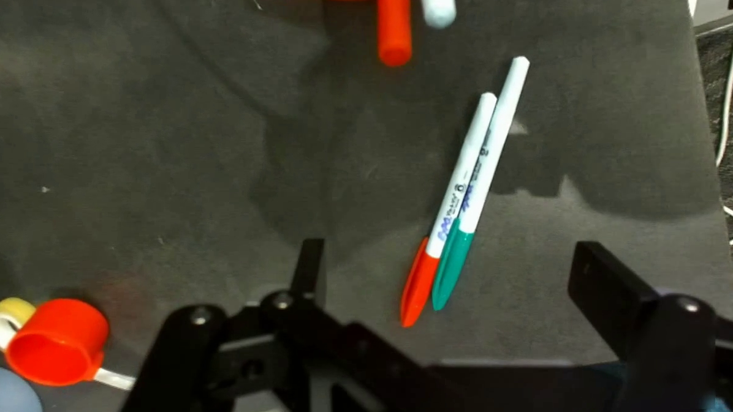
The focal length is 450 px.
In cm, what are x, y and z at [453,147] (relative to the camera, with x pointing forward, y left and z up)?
(24.2, -4.7, 3.2)

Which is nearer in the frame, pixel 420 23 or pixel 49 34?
pixel 420 23

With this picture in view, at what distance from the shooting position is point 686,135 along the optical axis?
0.22m

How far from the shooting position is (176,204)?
29.1 centimetres

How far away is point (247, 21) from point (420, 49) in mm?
94

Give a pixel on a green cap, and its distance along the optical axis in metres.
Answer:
(454, 264), 0.252 metres

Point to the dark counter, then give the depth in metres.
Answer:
(189,171), 0.280 metres

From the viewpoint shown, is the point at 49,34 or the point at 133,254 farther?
the point at 133,254

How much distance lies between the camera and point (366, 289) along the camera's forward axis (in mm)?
283

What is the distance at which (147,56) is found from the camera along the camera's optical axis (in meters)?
0.26

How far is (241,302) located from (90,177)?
0.13 metres

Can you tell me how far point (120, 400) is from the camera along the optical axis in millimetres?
373

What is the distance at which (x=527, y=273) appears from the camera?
0.26 meters

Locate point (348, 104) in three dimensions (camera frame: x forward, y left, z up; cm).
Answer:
(24.6, 1.0, 5.6)

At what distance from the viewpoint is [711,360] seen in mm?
87

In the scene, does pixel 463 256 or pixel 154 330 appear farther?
pixel 154 330

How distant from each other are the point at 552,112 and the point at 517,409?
18.0 centimetres

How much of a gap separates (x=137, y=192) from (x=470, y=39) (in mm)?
226

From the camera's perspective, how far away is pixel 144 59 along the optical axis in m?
0.26

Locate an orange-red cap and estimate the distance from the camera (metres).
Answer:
(419, 286), 0.261 metres
